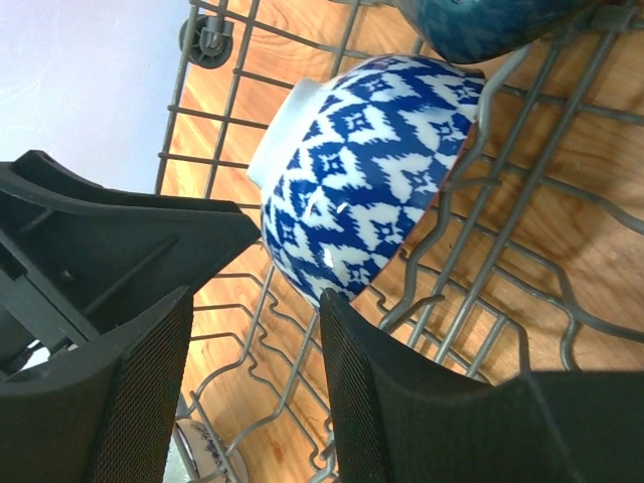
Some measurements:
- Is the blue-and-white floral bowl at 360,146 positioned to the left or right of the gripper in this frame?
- Hmm, right.
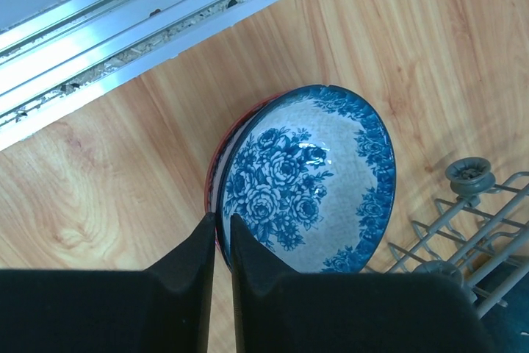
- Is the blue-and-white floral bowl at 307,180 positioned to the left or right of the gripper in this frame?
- Hmm, right.
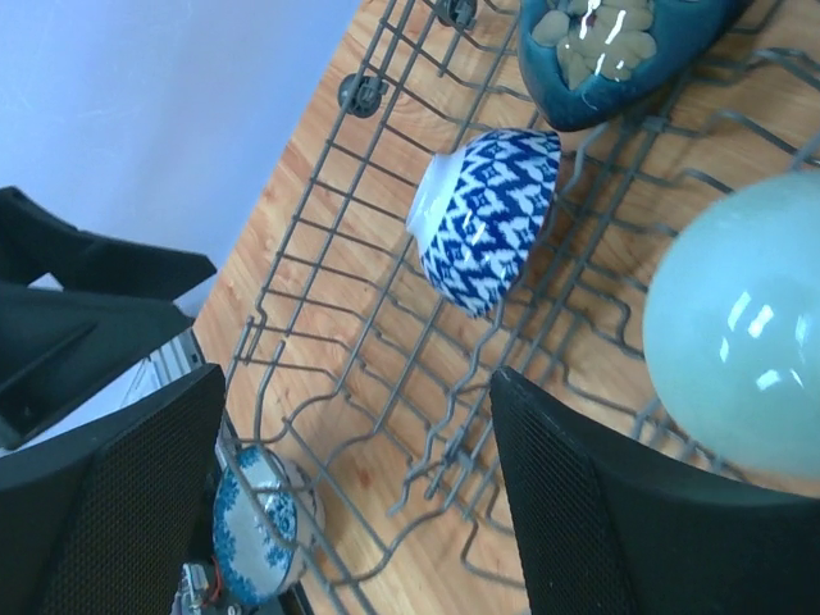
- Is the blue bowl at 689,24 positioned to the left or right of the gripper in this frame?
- Hmm, right.
